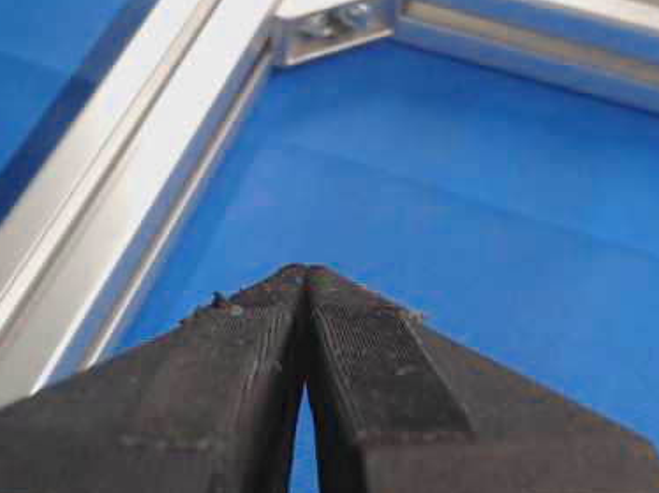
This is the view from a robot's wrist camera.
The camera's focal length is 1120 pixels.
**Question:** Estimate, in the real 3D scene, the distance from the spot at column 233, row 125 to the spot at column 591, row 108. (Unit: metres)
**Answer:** I'd say 0.107 m.

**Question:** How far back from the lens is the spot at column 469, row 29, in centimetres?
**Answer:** Depth: 33.4 cm.

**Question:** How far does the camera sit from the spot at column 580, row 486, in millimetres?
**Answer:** It's roughly 71 mm from the lens.

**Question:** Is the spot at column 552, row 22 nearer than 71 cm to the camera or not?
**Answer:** Yep.

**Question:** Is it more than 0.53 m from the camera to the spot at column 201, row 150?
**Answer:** Nope.

